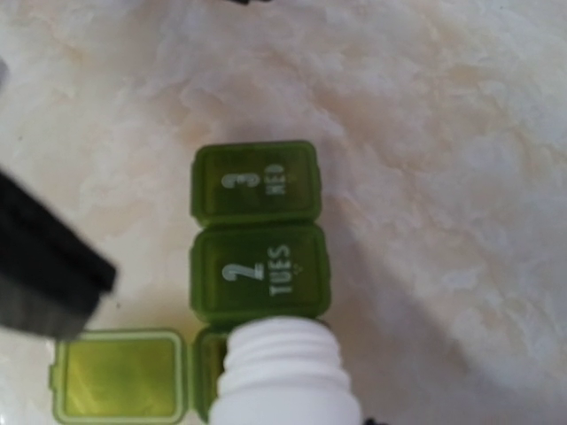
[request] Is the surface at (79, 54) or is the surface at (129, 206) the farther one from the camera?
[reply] surface at (79, 54)
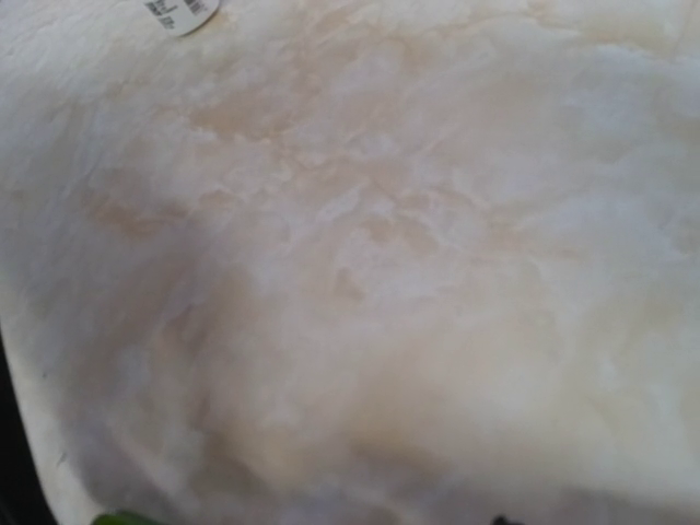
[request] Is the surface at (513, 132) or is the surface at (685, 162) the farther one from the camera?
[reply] surface at (513, 132)
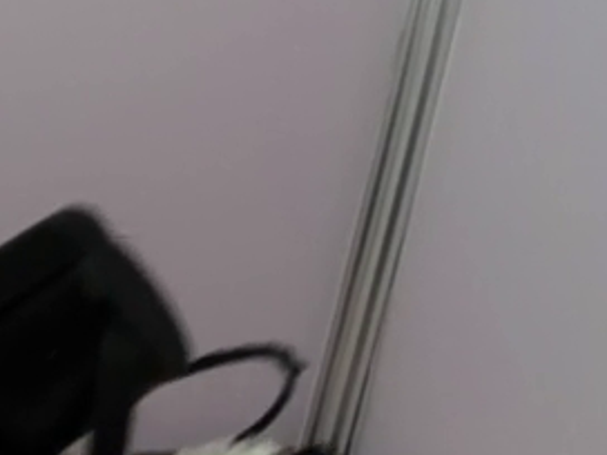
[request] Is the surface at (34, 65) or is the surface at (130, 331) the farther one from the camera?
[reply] surface at (34, 65)
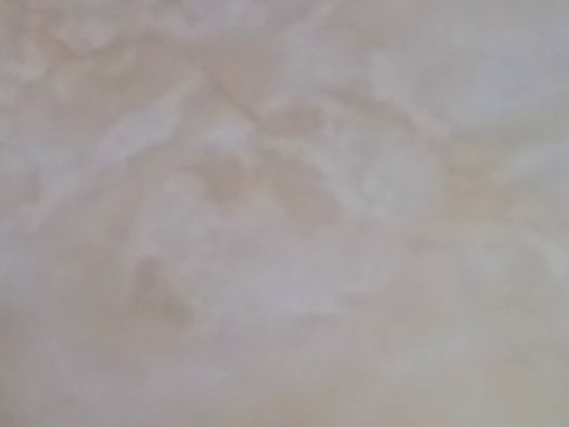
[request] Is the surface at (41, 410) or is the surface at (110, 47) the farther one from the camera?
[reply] surface at (110, 47)
